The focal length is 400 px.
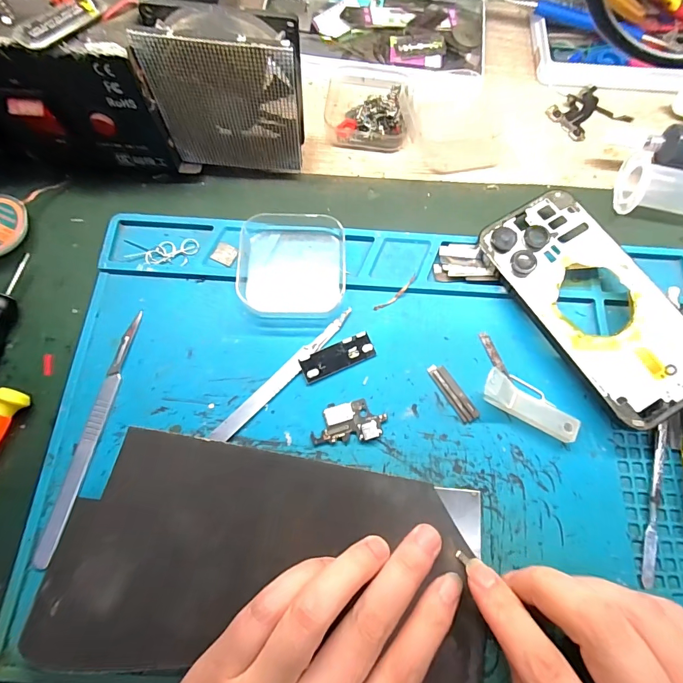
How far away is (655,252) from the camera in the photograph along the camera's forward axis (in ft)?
0.855

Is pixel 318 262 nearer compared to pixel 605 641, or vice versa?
pixel 605 641

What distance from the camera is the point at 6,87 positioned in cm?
21.1

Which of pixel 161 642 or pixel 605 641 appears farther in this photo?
pixel 161 642

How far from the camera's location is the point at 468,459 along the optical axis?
218 mm

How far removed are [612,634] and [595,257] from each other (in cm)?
19.3

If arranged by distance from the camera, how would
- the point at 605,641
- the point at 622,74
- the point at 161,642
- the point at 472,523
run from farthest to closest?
the point at 622,74 > the point at 472,523 > the point at 161,642 > the point at 605,641

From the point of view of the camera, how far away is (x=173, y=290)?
9.73 inches

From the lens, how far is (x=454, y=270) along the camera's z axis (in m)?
0.252

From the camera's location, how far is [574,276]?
25.3cm

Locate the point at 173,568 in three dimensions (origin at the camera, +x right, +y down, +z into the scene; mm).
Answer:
(-75, 102, 180)

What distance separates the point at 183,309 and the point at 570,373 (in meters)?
0.235

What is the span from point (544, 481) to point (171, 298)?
240 millimetres

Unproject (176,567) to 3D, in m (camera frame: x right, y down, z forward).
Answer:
(-0.074, 0.102, 0.180)

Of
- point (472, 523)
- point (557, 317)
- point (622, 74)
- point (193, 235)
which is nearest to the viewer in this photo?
point (472, 523)

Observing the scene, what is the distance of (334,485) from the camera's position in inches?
8.39

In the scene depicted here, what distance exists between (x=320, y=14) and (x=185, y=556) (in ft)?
1.274

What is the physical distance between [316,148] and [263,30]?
89 millimetres

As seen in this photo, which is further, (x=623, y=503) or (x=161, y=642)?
(x=623, y=503)

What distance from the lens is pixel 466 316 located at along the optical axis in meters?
0.246

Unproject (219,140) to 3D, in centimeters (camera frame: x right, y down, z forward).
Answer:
(-7.7, -12.6, 25.5)

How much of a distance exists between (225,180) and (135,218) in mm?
65

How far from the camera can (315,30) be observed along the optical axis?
1.070 ft
